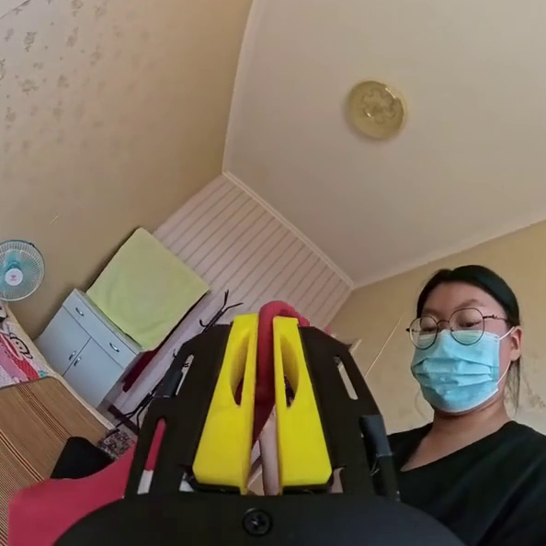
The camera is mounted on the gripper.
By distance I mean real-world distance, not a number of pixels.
<question>What is the distance between point (242,199) and point (365,184), measured point to point?</question>
<answer>approximately 1.46 metres</answer>
<question>Say the depth of point (365,184).</question>
<answer>approximately 2.07 metres</answer>
<question>Check whether the distance from the camera to point (470,196) is below 0.6 metres. Write 1 for yes and 0 for no.</question>
<answer>0</answer>
